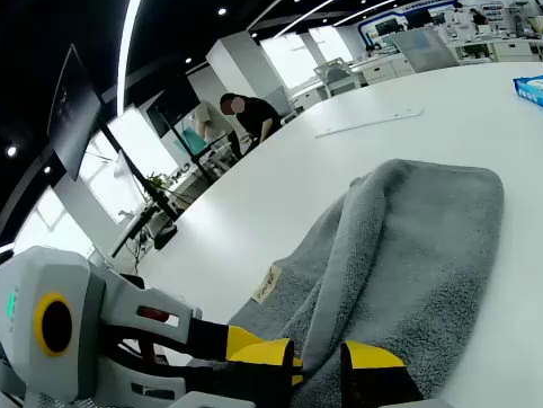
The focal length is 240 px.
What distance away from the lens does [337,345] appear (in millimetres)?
114

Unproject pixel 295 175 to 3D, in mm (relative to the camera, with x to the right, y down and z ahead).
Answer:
(45, -55, 451)

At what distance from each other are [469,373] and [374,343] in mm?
59

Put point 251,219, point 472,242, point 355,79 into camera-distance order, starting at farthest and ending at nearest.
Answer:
1. point 355,79
2. point 251,219
3. point 472,242

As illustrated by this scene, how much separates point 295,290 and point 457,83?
657 mm

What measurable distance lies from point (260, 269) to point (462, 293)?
20.8 centimetres

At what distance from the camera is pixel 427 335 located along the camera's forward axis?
0.287 feet

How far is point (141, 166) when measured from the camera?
12.110 feet

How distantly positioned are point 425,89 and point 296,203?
521 millimetres

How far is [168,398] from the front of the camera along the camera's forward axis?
0.087 metres

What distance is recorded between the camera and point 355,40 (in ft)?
18.049

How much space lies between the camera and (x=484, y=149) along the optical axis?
19.1cm

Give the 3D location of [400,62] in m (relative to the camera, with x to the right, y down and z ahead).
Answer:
(1.322, -1.630, 2.015)

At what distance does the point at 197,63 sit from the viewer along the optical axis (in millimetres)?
4245

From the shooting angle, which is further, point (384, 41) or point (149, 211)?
point (384, 41)

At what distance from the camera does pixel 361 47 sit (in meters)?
5.578

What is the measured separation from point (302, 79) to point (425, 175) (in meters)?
5.811

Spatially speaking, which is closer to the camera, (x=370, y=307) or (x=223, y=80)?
(x=370, y=307)

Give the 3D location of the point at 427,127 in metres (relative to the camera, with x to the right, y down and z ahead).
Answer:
(0.247, -0.133, 0.314)

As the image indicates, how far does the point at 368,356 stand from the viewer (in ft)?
0.252

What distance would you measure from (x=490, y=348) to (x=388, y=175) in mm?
162

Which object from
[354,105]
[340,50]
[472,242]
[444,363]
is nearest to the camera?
[444,363]

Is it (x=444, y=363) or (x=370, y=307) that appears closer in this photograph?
(x=444, y=363)
